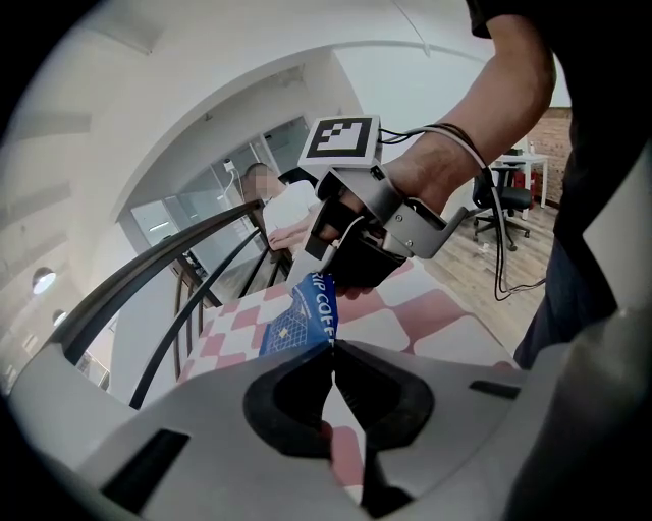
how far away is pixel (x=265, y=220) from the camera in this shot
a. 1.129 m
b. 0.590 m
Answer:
a.
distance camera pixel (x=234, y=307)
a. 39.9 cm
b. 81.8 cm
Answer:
a.
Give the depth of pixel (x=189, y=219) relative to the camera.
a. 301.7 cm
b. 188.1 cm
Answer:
a.
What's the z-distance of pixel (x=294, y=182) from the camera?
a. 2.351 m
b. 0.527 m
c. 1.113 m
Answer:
c.
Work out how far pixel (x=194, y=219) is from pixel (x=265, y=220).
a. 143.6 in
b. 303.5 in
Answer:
a.
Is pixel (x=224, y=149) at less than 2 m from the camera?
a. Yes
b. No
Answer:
b.
